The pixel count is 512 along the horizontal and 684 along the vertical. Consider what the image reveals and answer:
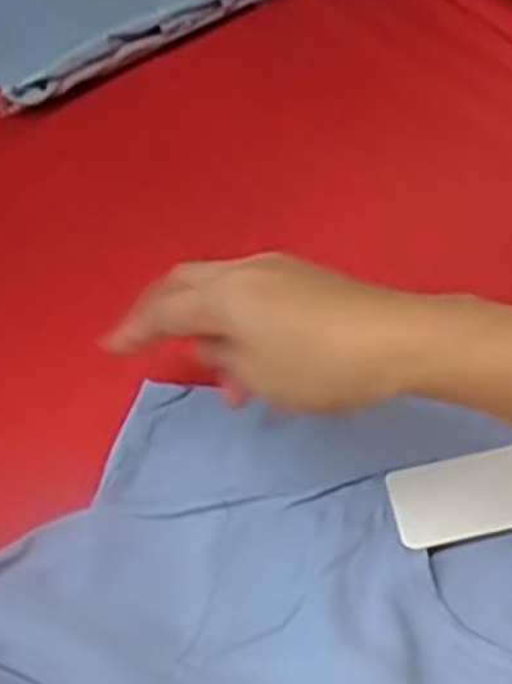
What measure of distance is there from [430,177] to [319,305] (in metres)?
0.233

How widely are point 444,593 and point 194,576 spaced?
0.116 m

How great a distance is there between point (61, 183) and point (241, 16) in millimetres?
169

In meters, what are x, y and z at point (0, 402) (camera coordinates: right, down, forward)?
(-0.136, 0.035, 0.559)

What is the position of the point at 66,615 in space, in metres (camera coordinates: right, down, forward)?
(-0.084, 0.121, 0.439)

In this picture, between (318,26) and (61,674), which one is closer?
(61,674)

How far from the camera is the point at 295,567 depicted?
0.454 m

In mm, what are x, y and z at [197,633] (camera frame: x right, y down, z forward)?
(-27, 129, 433)

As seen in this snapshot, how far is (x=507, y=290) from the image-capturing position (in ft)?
1.775

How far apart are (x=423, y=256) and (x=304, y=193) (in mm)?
84

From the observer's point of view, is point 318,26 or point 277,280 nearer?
point 277,280

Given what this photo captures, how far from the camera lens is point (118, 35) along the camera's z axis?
679mm

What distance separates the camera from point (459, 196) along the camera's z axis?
1.925 feet

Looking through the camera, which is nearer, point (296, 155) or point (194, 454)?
point (194, 454)

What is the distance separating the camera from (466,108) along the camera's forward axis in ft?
2.066

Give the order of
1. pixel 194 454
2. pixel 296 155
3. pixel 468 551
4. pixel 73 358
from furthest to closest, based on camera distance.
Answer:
pixel 296 155 > pixel 73 358 > pixel 194 454 > pixel 468 551

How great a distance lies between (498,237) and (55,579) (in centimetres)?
30.2

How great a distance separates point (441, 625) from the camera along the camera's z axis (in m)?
0.421

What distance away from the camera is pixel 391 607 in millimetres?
429

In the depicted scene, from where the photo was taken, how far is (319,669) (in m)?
0.415

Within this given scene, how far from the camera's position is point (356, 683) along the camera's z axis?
0.406 meters

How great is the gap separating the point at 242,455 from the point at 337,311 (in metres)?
0.123

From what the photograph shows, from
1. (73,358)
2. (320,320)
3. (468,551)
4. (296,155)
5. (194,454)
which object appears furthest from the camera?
(296,155)
